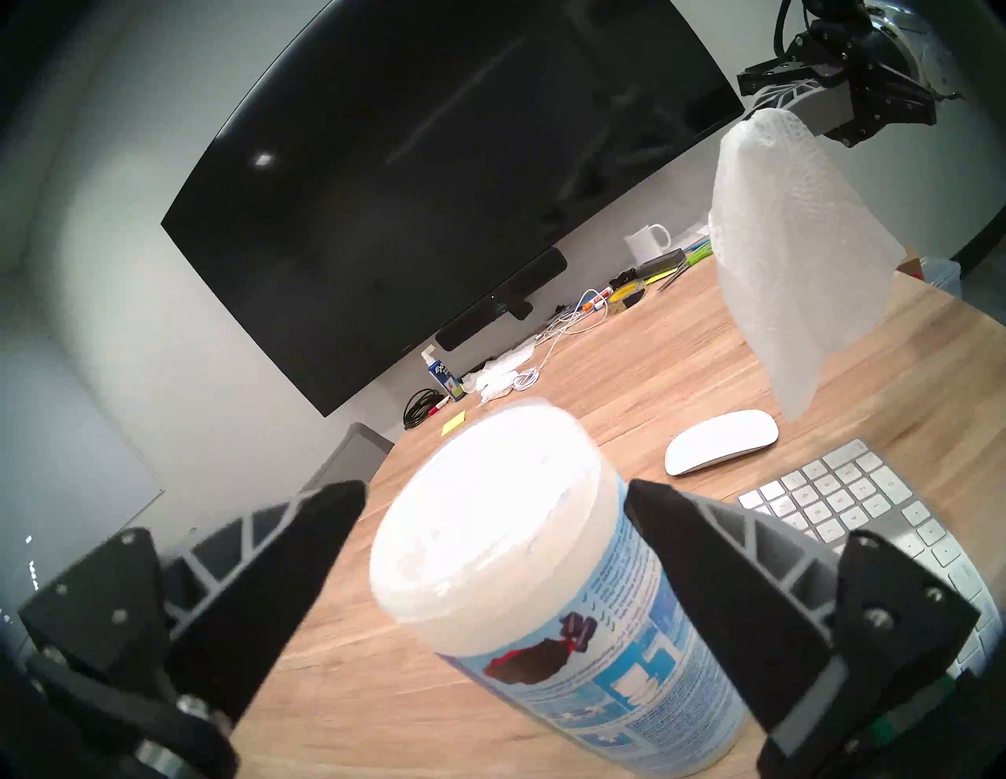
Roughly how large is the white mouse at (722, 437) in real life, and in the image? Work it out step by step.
Physical span: about 11.0 cm
Edge pixels: (665, 456), (774, 421)
Span in the image = sqrt((774 - 665)^2 + (456 - 421)^2) = 114 px
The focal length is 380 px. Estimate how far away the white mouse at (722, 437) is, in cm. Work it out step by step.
Depth = focal length * physical span / span in the image = 380 * 11.0 / 114 = 36.7 cm
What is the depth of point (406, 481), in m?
0.897
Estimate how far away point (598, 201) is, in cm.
100.6
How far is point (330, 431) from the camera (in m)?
1.595
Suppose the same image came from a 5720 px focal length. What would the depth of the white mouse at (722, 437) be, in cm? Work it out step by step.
Depth = focal length * physical span / span in the image = 5720 * 11.0 / 114 = 551.9 cm
